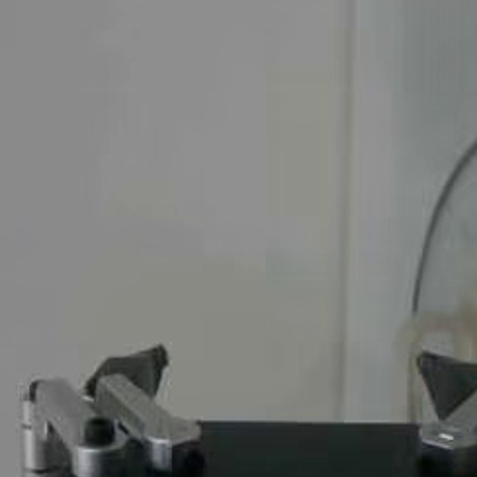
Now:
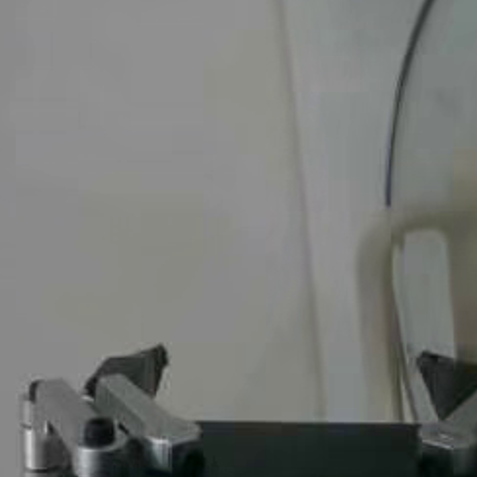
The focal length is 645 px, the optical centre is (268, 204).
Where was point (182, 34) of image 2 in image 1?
[266, 114]
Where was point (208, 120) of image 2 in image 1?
[278, 186]
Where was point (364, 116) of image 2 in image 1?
[408, 213]
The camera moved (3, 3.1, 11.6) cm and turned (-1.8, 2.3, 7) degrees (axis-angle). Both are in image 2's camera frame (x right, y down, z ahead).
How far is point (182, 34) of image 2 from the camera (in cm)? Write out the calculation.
Same point in image 1: (266, 114)
Lens distortion: small
With the camera's turn undone = (266, 114) rotated by (1.8, -2.3, -7) degrees = (228, 96)
Parallax in y = 96 - 34 = 62 px
Pixels from centre = 96 - 204 = -108 px
Depth = (focal length * move down - pixels from centre * move ahead) / parallax = (645 * 3.1 - (-108) * 11.6) / 62 = (1999.5 - (-1252.8)) / 62 = 3252.3 / 62 = 52.5 cm
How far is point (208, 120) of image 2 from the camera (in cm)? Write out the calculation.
Same point in image 1: (278, 186)
Lens distortion: small
With the camera's turn undone = (278, 186) rotated by (1.8, -2.3, -7) degrees = (249, 166)
Parallax in y = 166 - 120 = 46 px
Pixels from centre = 166 - 204 = -38 px
Depth = (focal length * move down - pixels from centre * move ahead) / parallax = (645 * 3.1 - (-38) * 11.6) / 46 = (1999.5 - (-440.8)) / 46 = 2440.3 / 46 = 53.1 cm
